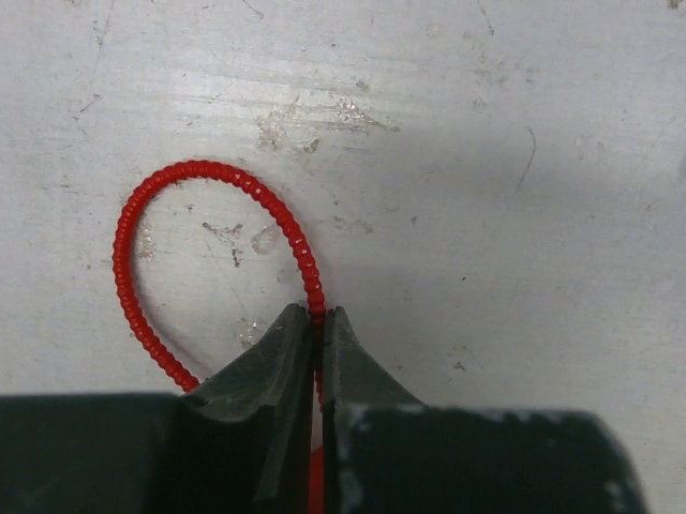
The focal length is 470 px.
Depth reading at the spot at column 173, row 448? No need to be exact.
Roughly 36mm.

Which is at a greater distance from the camera, the spot at column 660, row 27 or the spot at column 660, row 466?
The spot at column 660, row 466.

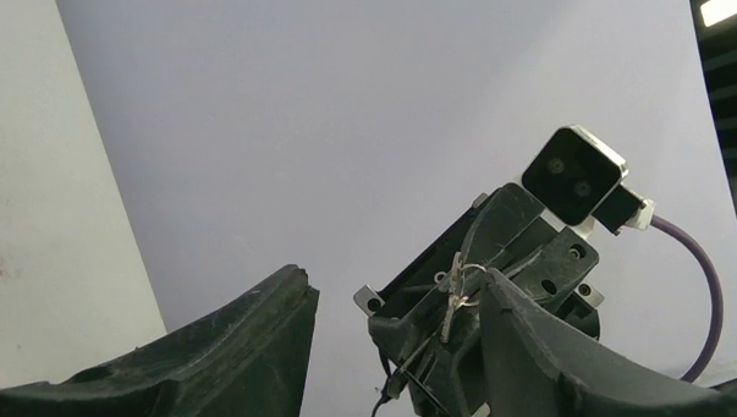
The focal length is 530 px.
Depth reading at the spot at column 500, row 105? No need to be exact.
Roughly 808mm.

Which is at a greater distance from the camera, the spot at column 733, row 61 or the spot at column 135, row 226?
The spot at column 733, row 61.

